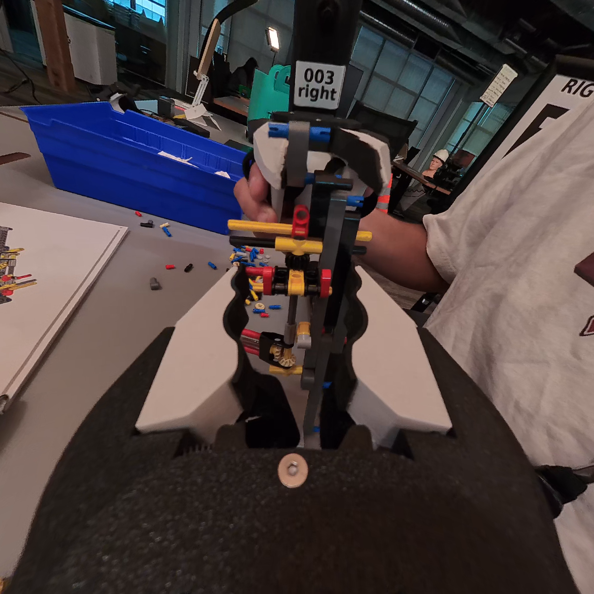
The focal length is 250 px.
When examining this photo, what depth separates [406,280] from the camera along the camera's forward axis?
0.384 metres

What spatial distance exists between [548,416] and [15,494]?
0.347 m

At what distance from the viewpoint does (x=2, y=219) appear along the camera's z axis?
0.979 ft

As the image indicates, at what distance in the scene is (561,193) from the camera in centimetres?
22.9

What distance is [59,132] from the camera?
334mm

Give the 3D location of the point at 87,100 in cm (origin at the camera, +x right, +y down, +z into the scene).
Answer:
(-261.9, -245.7, 311.4)

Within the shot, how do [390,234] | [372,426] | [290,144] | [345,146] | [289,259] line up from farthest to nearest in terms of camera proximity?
[390,234], [345,146], [289,259], [290,144], [372,426]

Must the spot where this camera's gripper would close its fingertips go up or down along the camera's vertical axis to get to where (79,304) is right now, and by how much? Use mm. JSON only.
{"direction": "down", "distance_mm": 22}

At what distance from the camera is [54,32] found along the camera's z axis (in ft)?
8.895

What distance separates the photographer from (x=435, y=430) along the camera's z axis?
0.061 meters

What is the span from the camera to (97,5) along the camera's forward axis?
4.153 meters

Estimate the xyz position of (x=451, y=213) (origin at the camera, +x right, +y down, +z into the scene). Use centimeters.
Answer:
(21.3, -11.4, 34.3)

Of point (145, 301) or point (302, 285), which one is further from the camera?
point (145, 301)

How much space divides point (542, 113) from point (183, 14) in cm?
741.4

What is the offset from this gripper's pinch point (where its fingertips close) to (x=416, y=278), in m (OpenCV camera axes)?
(0.182, -0.013, 0.225)

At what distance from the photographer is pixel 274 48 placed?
4.409m

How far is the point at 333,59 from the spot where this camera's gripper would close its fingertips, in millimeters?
172

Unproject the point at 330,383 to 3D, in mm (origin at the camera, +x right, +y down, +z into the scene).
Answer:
(23, 58, 167)

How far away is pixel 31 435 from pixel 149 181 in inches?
13.67

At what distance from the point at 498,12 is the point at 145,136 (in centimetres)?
595.2

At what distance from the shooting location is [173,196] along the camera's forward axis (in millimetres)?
399

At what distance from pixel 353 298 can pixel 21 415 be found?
9.48 inches

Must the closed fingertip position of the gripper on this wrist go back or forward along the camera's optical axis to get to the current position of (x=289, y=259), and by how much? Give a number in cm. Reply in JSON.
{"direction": "back", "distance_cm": 2.6}

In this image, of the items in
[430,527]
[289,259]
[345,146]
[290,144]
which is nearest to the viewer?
[430,527]

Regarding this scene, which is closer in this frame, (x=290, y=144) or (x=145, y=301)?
(x=290, y=144)

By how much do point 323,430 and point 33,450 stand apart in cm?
20.2
